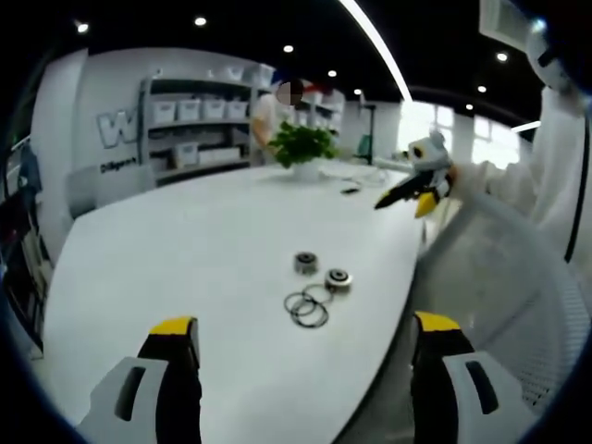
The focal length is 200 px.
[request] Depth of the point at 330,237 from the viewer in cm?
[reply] About 44.2 centimeters.
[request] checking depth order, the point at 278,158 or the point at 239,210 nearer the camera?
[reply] The point at 239,210.
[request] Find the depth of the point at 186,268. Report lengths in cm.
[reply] About 30.6 centimeters.
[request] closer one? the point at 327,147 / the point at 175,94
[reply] The point at 327,147.
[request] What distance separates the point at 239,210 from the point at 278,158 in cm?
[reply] About 47.1 centimeters.
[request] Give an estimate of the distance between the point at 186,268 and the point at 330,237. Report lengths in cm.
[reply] About 31.0 centimeters.
